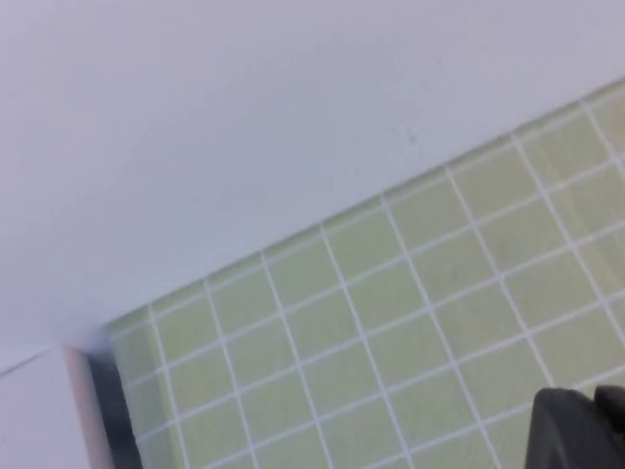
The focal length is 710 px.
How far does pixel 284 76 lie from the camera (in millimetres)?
410

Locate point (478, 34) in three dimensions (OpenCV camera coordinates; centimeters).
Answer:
(10.1, -12.2, 44.2)

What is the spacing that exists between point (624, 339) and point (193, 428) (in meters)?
0.307

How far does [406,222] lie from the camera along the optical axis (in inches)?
21.54

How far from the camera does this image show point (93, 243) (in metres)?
0.488

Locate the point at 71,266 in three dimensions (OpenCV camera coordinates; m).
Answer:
(-0.171, 0.023, 0.503)

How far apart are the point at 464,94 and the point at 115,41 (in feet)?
0.809

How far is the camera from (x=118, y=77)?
367 mm

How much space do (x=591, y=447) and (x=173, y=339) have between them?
503 millimetres

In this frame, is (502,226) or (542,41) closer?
(542,41)

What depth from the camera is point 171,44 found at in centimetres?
35.9

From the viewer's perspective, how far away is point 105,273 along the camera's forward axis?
1.726 feet

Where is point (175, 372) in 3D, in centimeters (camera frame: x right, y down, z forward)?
(-10.7, 10.9, 55.3)

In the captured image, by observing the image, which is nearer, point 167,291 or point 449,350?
point 449,350

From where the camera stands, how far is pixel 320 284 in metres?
0.547

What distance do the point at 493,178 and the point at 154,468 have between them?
1.094 feet

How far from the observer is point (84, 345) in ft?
1.999

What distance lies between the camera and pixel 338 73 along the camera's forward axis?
427mm

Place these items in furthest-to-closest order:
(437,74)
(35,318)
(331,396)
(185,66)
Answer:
(35,318), (331,396), (437,74), (185,66)

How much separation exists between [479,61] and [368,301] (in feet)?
0.605

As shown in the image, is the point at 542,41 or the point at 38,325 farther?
the point at 38,325

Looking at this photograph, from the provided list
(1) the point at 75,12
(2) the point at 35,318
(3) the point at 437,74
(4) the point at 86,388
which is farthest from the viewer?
(4) the point at 86,388

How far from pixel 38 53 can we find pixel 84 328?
0.991 feet
